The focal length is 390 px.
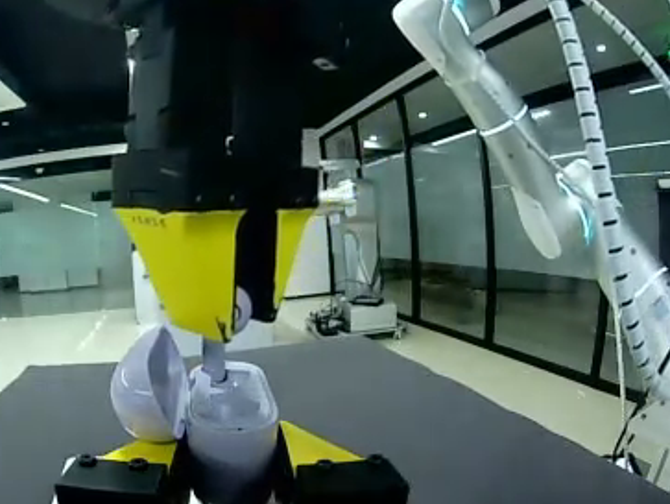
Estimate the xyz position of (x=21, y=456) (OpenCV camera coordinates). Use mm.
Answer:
(-320, 219, 267)

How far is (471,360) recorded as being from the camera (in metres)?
2.59

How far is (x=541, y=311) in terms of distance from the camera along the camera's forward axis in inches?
96.99

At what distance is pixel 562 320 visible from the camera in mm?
2304

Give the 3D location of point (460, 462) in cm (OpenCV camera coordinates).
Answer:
(12.9, 19.0, 31.5)

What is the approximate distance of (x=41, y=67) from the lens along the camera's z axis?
2355 mm

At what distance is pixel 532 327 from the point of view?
251.1 cm

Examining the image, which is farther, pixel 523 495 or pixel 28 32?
pixel 28 32

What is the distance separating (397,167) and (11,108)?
382.6 cm

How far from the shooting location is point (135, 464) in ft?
0.26

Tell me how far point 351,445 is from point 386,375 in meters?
0.21

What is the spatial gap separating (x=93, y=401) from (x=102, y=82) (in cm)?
362.3

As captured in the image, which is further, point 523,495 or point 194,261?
point 523,495

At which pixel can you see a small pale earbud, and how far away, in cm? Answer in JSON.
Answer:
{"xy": [215, 366], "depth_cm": 11.0}

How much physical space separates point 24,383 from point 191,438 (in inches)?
24.15

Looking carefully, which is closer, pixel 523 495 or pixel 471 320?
pixel 523 495

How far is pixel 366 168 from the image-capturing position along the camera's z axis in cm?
436.9

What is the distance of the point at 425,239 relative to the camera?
3.57 meters
